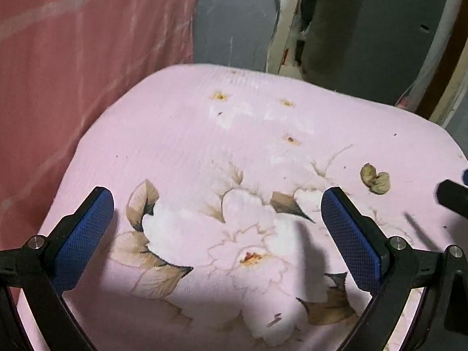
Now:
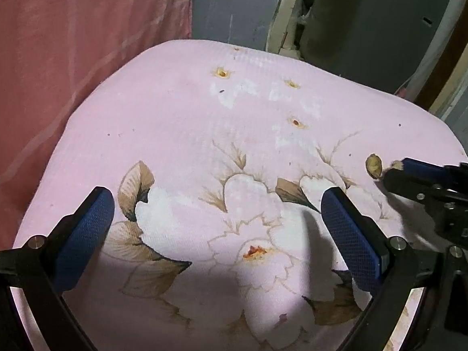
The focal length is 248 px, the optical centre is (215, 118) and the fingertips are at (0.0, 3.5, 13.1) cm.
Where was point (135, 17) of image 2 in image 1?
[138, 44]
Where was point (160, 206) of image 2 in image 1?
[164, 218]
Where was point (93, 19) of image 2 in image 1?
[98, 48]
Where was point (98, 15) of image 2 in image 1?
[102, 45]
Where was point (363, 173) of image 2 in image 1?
[357, 183]
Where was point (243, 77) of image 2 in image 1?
[239, 99]
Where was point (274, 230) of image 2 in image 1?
[269, 238]
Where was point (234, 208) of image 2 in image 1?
[231, 219]
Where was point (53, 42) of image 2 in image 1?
[63, 71]
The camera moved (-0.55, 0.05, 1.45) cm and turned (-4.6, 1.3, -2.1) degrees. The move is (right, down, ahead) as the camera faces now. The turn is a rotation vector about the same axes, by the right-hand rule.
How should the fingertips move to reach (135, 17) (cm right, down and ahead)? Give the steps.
Match in image 1: (138, 44)
Lens distortion: too large to triangulate
Estimated depth ≈ 24.8 cm
Right of the camera ≈ -8.8 cm
Down from the camera ≈ -11.3 cm
Offset = (right, down, depth) - fingertips = (-8.8, -11.3, 24.8) - (0.0, 3.5, 13.1) = (-8.8, -14.8, 11.7) cm
Between the fingers? no
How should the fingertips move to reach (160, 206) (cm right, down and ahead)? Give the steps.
Match in image 1: (164, 218)
Lens distortion: too large to triangulate
Estimated depth ≈ 11.2 cm
Right of the camera ≈ -2.6 cm
Down from the camera ≈ 4.2 cm
Offset = (right, down, depth) - fingertips = (-2.6, 4.2, 11.2) - (0.0, 3.5, 13.1) = (-2.6, 0.7, -1.9) cm
Between the fingers? maybe
